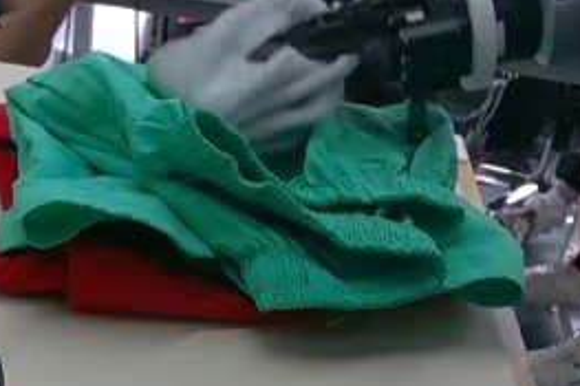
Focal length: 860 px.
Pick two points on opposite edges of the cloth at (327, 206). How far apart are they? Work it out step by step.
True size ≈ 25.1 cm
Opposite edges: (17, 155), (511, 237)
Size in the image = sqrt((511 - 17)^2 + (237 - 155)^2) = 501 px
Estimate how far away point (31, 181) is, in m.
0.39
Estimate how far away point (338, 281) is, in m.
0.38
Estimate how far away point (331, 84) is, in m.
0.46
